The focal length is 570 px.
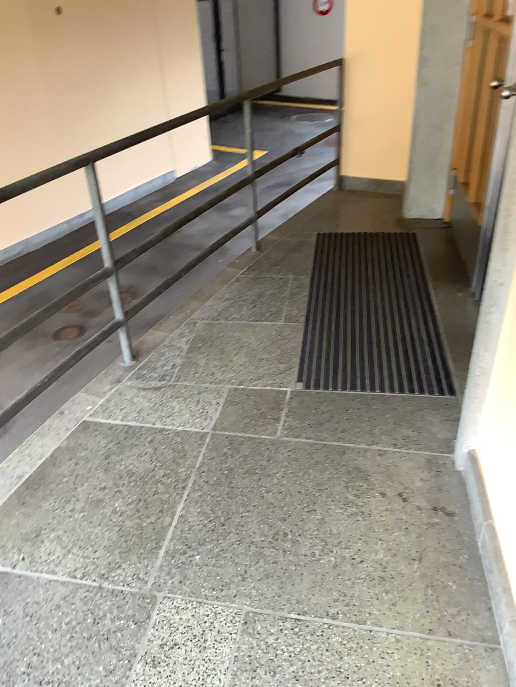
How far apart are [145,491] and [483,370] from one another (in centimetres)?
118

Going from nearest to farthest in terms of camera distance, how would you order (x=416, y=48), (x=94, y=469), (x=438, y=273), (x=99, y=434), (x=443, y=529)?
(x=443, y=529) → (x=94, y=469) → (x=99, y=434) → (x=438, y=273) → (x=416, y=48)

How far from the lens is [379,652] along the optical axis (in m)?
1.44

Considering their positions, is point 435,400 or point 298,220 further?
point 298,220

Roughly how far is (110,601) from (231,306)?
1739mm

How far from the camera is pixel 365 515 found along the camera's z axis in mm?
1805

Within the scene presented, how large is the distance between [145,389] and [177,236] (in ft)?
2.80

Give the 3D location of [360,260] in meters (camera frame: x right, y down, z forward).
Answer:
(0.62, -0.46, 3.43)

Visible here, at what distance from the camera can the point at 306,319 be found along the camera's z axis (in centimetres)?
289

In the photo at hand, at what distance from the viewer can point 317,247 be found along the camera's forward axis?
3594 mm

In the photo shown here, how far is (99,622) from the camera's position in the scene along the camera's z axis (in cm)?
154

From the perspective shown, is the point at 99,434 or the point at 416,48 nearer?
the point at 99,434

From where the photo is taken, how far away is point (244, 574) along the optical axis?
165 cm

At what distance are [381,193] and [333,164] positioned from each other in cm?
46

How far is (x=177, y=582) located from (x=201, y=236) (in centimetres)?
189

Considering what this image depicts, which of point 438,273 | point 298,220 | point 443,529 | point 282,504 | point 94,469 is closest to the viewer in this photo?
point 443,529

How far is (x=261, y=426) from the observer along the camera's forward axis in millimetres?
2205

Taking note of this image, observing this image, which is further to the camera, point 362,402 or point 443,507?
point 362,402

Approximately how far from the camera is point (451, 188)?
3.66 metres

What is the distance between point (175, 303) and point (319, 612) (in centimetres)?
187

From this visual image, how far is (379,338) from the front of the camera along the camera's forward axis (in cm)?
270

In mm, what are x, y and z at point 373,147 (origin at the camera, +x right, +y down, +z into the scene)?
(894, -1445, 4359)

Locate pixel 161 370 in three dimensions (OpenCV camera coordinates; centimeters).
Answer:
(-43, 15, 257)
